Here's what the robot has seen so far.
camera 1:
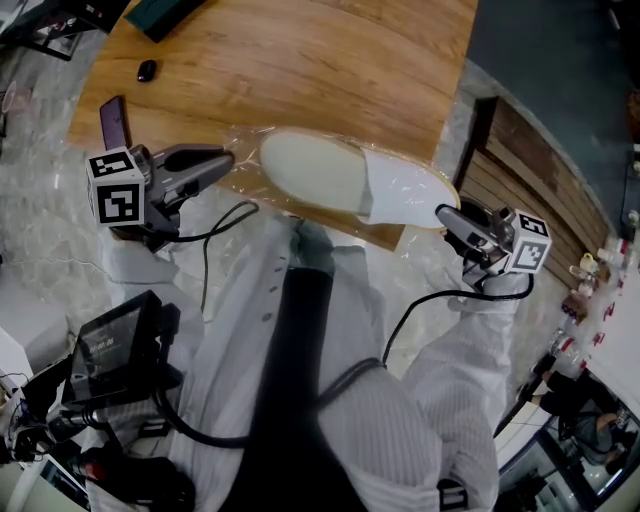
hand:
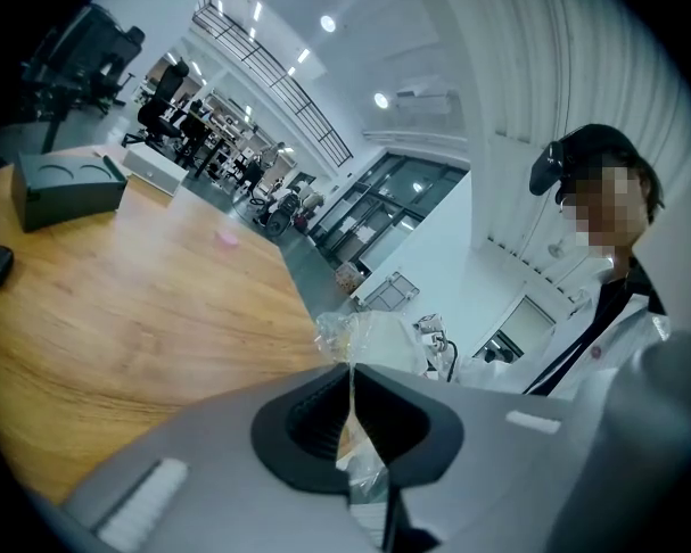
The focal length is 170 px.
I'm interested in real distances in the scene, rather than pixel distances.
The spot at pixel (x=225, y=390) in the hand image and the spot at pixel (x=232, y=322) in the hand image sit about 17 cm from each other.
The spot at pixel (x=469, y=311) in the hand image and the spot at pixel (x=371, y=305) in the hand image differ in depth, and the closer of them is the spot at pixel (x=469, y=311) in the hand image.
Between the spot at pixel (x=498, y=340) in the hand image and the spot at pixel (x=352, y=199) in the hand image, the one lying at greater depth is the spot at pixel (x=352, y=199) in the hand image.
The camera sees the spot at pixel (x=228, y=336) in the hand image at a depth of 32 cm.
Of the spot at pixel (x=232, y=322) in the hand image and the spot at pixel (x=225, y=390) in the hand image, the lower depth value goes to the spot at pixel (x=225, y=390) in the hand image.
